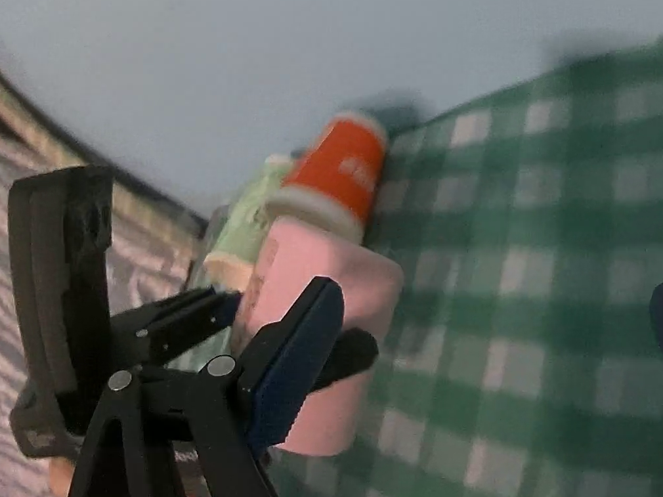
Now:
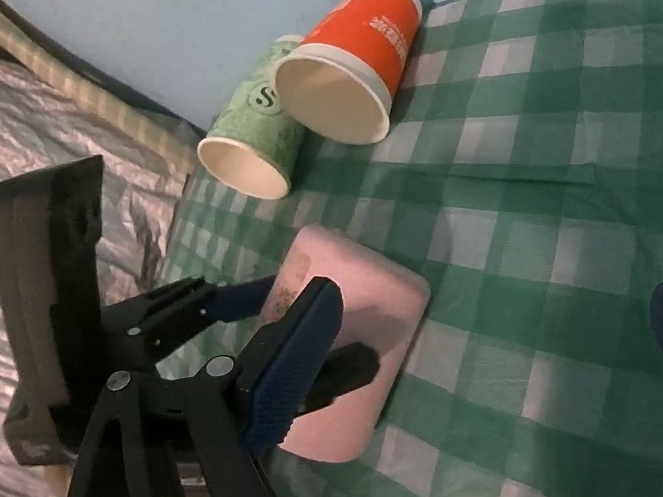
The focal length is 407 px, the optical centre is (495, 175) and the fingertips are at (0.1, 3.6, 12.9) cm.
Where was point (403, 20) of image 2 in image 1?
[370, 155]
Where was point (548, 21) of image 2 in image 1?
[489, 154]
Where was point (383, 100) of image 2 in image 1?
[355, 233]
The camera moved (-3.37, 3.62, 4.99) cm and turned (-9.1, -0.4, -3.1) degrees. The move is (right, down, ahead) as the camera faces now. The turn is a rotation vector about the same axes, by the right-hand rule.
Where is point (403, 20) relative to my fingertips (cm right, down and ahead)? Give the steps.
Same point in image 1: (370, 155)
Lens distortion: too large to triangulate
Depth ≈ 26.6 cm
Right of the camera ≈ -6.5 cm
Down from the camera ≈ -10.9 cm
From the fingertips = (right, down, depth) − fingertips = (-6.5, -10.9, 26.6) − (0.1, 3.6, 12.9) = (-6.6, -14.5, 13.7) cm
Would closing now pinch that exact spot? no
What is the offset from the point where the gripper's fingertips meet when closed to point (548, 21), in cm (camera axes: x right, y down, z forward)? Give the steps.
Same point in image 1: (489, 154)
Lens distortion: too large to triangulate
Depth ≈ 24.2 cm
Right of the camera ≈ 3.3 cm
Down from the camera ≈ -9.7 cm
From the fingertips = (right, down, depth) − fingertips = (3.3, -9.7, 24.2) − (0.1, 3.6, 12.9) = (3.2, -13.3, 11.3) cm
Would closing now pinch that exact spot? no
